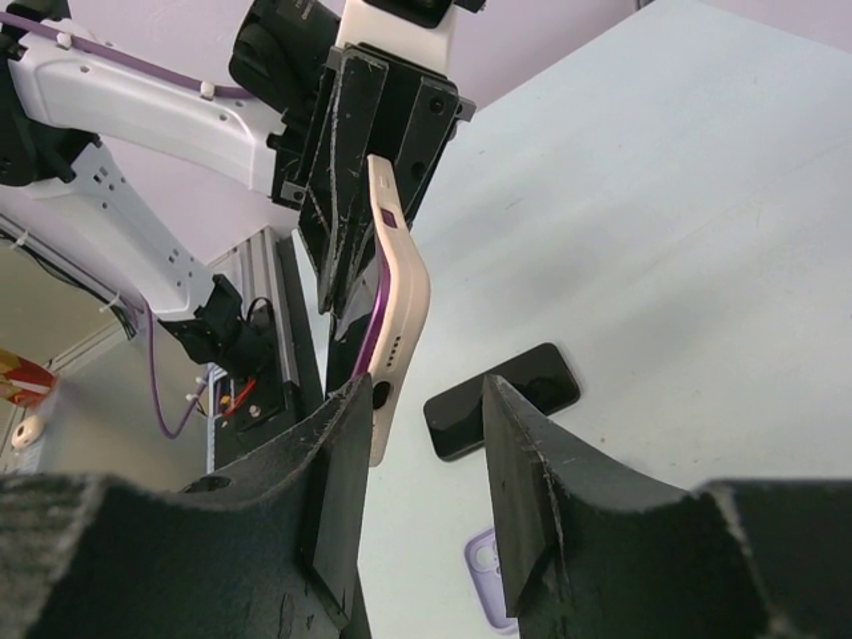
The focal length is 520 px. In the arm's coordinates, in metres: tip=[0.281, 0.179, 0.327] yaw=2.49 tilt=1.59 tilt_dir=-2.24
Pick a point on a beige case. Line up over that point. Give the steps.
Beige case: pixel (406, 312)
Where the gripper would land: (608, 608)
Offset right in the picture ≈ -0.005 m
Offset up in the picture ≈ 0.024 m
Picture right, in the arm's axes = (cos(yaw), sin(yaw)) = (cos(2.49), sin(2.49)) = (-0.795, 0.606)
Picture up, in the arm's axes = (-sin(yaw), cos(yaw)) = (-0.606, -0.795)
Move = offset right × picture right + offset up × picture up = -0.005 × (-0.795, 0.606) + 0.024 × (-0.606, -0.795) = (-0.011, -0.022) m
Goal = tip + move = (0.281, 0.179) + (-0.011, -0.022) = (0.270, 0.157) m
Distance to move = √((-0.011)² + (-0.022)²) = 0.025 m
Lined up before the move (within 0.02 m)? 0.025 ≥ 0.02, so no
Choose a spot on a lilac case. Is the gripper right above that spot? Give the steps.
Lilac case: pixel (481, 551)
Where the gripper would land: (608, 608)
Offset right in the picture ≈ -0.092 m
Offset up in the picture ≈ 0.051 m
Picture right, in the arm's axes = (cos(yaw), sin(yaw)) = (cos(2.49), sin(2.49)) = (-0.795, 0.606)
Picture up, in the arm's axes = (-sin(yaw), cos(yaw)) = (-0.606, -0.795)
Move = offset right × picture right + offset up × picture up = -0.092 × (-0.795, 0.606) + 0.051 × (-0.606, -0.795) = (0.042, -0.096) m
Goal = tip + move = (0.281, 0.179) + (0.042, -0.096) = (0.323, 0.083) m
Distance to move = √(0.042² + (-0.096)²) = 0.105 m
Lined up (within 0.02 m)? 0.105 ≥ 0.02, so no
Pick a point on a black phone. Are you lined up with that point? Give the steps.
Black phone: pixel (539, 373)
Where the gripper would land: (608, 608)
Offset right in the picture ≈ -0.019 m
Offset up in the picture ≈ 0.201 m
Picture right, in the arm's axes = (cos(yaw), sin(yaw)) = (cos(2.49), sin(2.49)) = (-0.795, 0.606)
Picture up, in the arm's axes = (-sin(yaw), cos(yaw)) = (-0.606, -0.795)
Move = offset right × picture right + offset up × picture up = -0.019 × (-0.795, 0.606) + 0.201 × (-0.606, -0.795) = (-0.107, -0.171) m
Goal = tip + move = (0.281, 0.179) + (-0.107, -0.171) = (0.174, 0.008) m
Distance to move = √((-0.107)² + (-0.171)²) = 0.202 m
Lined up (within 0.02 m)? 0.202 ≥ 0.02, so no
